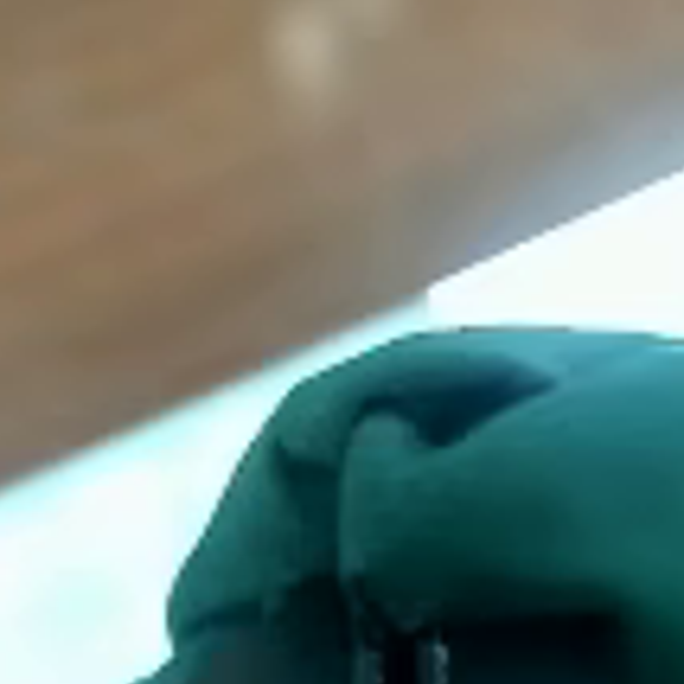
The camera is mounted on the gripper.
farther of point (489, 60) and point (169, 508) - Point (489, 60).
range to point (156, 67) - 0.94 meters.
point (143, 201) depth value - 0.91 meters.
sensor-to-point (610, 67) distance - 0.94 meters.
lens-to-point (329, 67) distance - 0.94 meters.
